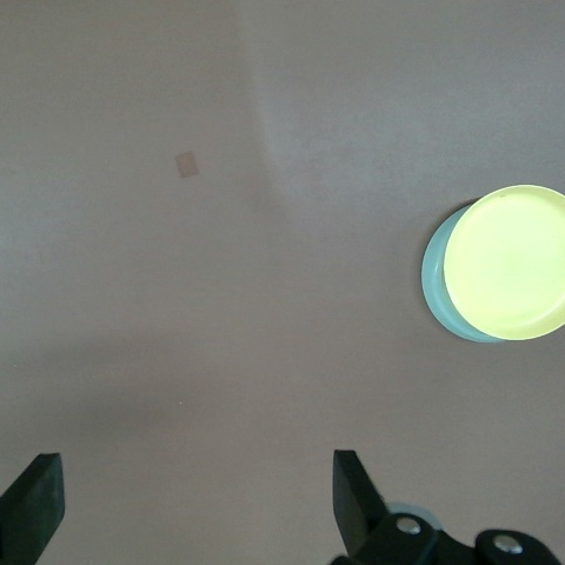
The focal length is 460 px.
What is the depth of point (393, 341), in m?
0.586
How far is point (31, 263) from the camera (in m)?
0.578
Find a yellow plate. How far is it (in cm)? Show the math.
Pixel: (522, 256)
Opposite edges: (486, 332), (556, 192)
Span in the image = √((556 − 486)² + (332 − 192)²) = 157 px
Real span ≈ 17.8 cm
Depth = focal length × real span ÷ span in the image = 460 × 17.8 ÷ 157 = 52.2 cm
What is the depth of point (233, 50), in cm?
54.5
